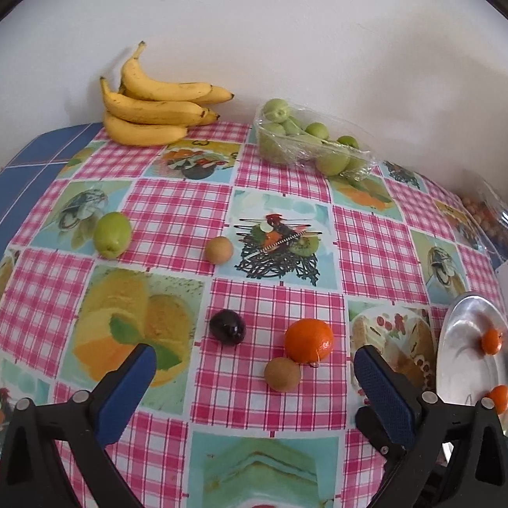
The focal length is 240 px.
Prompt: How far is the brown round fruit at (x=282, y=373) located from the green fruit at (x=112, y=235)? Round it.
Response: From the brown round fruit at (x=282, y=373) to the green fruit at (x=112, y=235) it is 18 centimetres.

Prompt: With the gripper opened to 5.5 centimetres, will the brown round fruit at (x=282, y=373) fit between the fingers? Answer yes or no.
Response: Yes

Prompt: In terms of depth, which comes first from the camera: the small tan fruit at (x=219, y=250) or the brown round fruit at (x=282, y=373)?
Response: Comparing the small tan fruit at (x=219, y=250) and the brown round fruit at (x=282, y=373), the smaller distance from the camera belongs to the brown round fruit.

